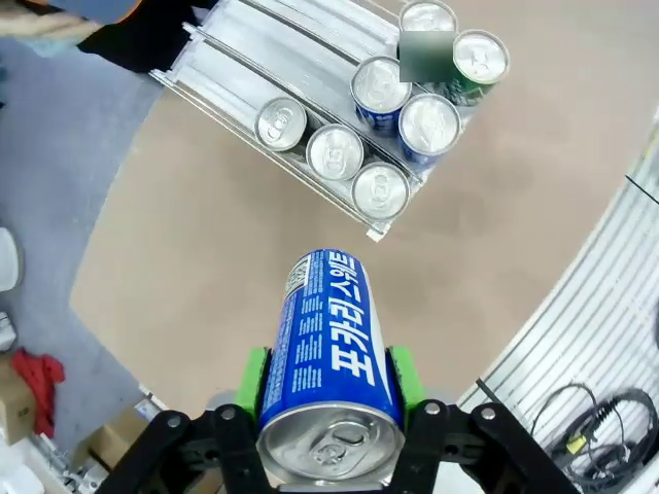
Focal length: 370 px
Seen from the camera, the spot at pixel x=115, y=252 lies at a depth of 0.526 m.
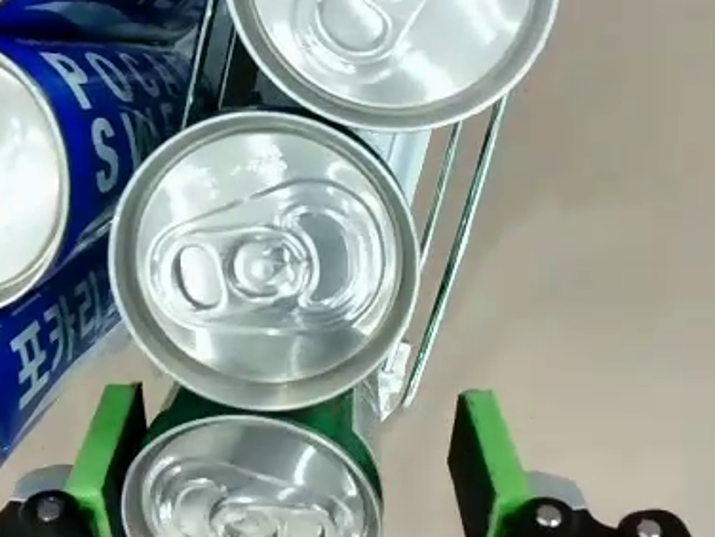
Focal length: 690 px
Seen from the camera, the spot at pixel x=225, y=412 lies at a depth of 0.122 m.
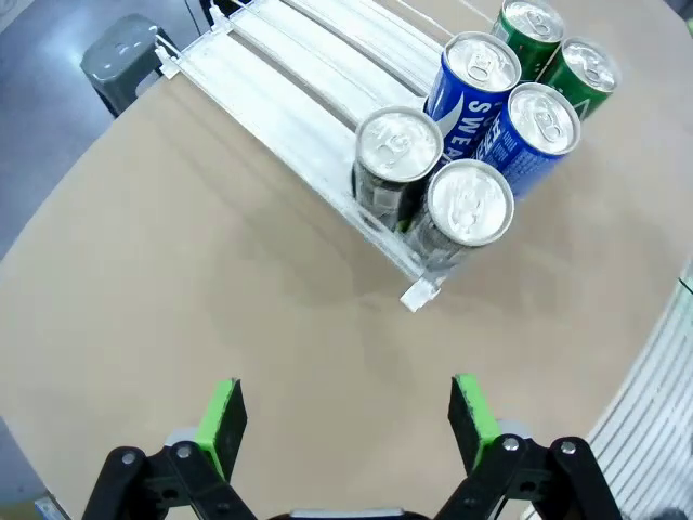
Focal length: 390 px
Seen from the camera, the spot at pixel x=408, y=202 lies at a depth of 0.256 m.
